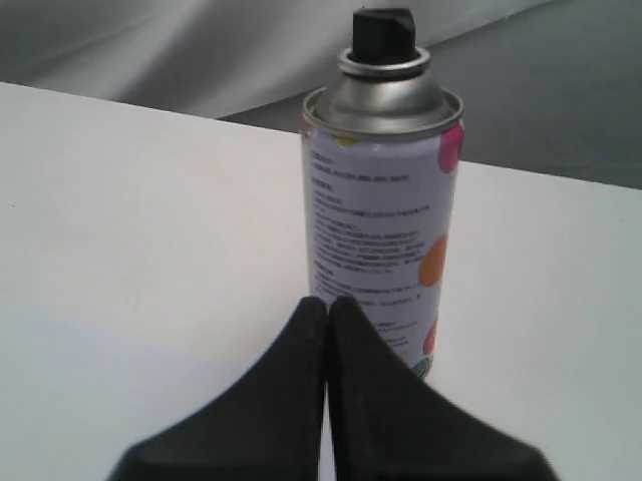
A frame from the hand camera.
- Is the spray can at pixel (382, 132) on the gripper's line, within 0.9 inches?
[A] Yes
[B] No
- [B]
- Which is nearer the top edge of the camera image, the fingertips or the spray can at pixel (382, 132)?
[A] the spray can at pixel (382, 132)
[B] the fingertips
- [A]
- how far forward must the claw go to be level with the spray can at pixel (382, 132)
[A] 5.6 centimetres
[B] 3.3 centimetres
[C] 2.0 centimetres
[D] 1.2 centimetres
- [A]
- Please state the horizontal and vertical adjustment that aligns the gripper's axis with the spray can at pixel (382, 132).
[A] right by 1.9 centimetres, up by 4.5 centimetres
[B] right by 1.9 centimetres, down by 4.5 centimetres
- [A]
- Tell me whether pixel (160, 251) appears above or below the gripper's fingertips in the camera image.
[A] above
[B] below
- [A]
